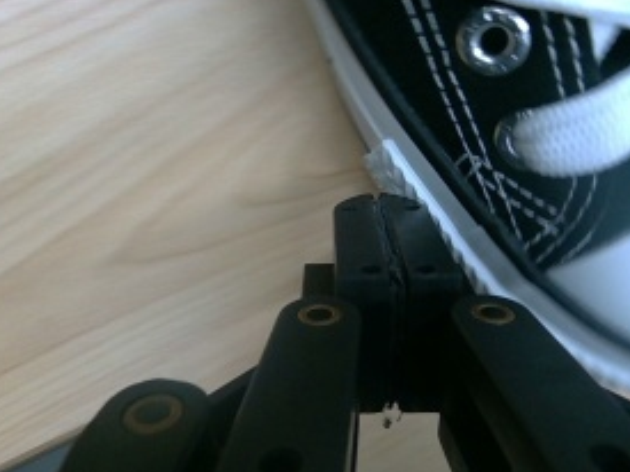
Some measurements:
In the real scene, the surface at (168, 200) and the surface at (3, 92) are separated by 4.3 centimetres, point to point.
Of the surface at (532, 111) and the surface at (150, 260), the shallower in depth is the surface at (532, 111).
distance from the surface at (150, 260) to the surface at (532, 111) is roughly 9.5 centimetres
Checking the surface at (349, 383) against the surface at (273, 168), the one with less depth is the surface at (349, 383).
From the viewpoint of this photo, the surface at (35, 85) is 11.7 centimetres away.
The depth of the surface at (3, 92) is 11.7 centimetres.
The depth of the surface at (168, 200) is 12.3 centimetres.
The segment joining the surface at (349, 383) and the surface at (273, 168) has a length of 7.1 centimetres.
